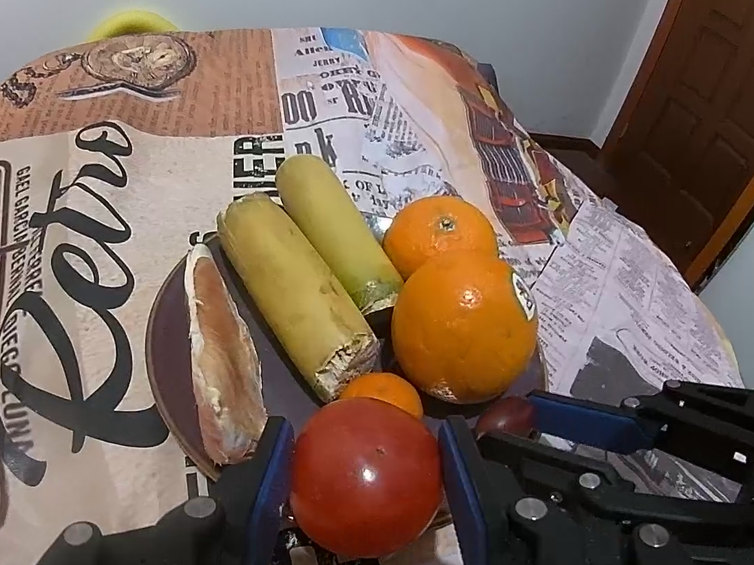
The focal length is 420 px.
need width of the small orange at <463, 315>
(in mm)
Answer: about 62 mm
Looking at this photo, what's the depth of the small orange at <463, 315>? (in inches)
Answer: about 6 in
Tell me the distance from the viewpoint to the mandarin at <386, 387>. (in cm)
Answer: about 16 cm
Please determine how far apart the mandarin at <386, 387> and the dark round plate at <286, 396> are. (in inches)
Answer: about 2 in
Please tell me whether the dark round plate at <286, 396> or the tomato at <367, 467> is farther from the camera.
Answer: the dark round plate
